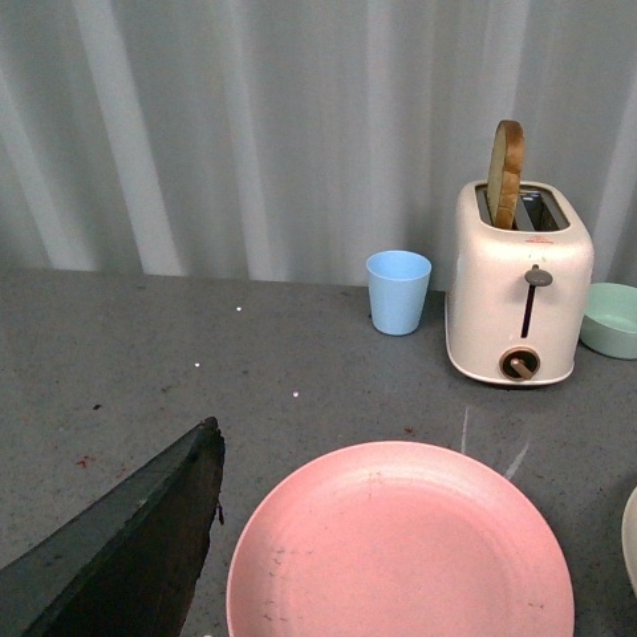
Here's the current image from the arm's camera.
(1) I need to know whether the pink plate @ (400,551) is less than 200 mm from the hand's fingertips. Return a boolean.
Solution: False
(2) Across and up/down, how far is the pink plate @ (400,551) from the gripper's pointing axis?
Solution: 3 mm left and 275 mm down
